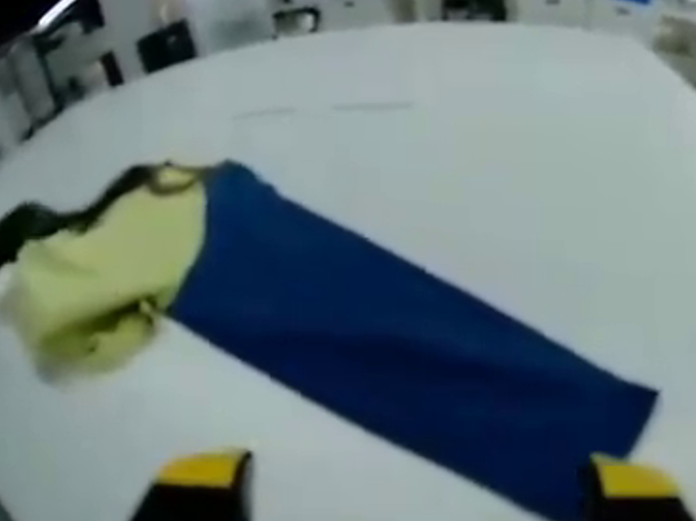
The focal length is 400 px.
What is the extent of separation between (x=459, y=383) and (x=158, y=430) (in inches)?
7.23

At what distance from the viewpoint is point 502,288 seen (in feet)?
0.783

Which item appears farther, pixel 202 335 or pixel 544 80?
pixel 544 80

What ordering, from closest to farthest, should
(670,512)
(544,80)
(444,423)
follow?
1. (670,512)
2. (444,423)
3. (544,80)

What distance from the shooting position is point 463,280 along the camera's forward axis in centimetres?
25.1

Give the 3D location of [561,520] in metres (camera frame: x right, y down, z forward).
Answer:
(0.091, 0.117, 0.131)

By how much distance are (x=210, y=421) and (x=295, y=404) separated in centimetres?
5.5

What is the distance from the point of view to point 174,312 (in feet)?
0.931

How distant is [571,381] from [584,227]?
0.454ft

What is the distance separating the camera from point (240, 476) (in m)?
0.094

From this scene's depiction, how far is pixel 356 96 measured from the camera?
0.545 m

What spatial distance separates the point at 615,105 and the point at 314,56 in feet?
2.069

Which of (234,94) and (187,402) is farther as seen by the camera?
(234,94)

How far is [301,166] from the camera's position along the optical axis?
41.0 cm

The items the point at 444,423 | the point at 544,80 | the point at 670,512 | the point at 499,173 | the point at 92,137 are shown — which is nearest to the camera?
the point at 670,512

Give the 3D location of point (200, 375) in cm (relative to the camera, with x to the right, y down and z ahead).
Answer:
(-9.7, 7.3, 23.9)

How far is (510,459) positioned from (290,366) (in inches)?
5.25

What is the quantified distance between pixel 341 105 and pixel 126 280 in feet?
1.197

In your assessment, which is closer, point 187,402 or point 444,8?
point 187,402

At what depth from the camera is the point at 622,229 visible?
0.252 m

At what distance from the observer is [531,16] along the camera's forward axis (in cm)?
177.6

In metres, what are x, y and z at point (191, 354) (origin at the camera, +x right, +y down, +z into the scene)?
(-0.109, 0.062, 0.254)

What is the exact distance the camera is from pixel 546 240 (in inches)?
10.26
